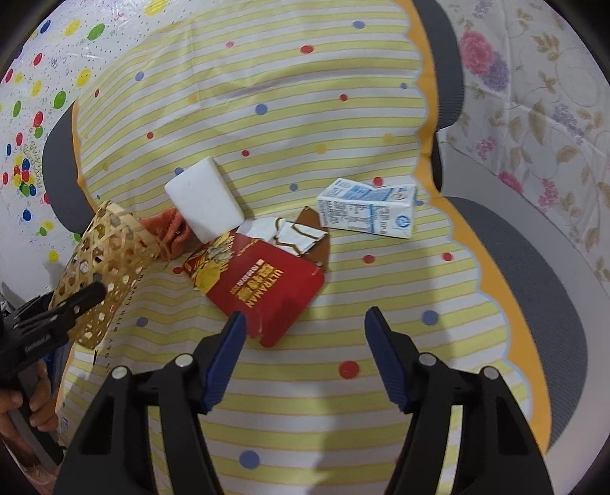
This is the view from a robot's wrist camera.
**Question:** Is the blue-and-white milk carton nearer to the point the photo was taken from than the point at <422, 304>? Write 1 for yes and 0 for no.
**Answer:** 0

**Question:** Is a yellow-striped tablecloth in the frame? Write 1 for yes and 0 for no.
**Answer:** 1

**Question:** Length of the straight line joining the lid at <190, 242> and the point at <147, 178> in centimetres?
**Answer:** Not in the image.

**Question:** How far off is the point at <243, 298> from whoever took this picture in centimetres?
**Answer:** 19.8 centimeters.

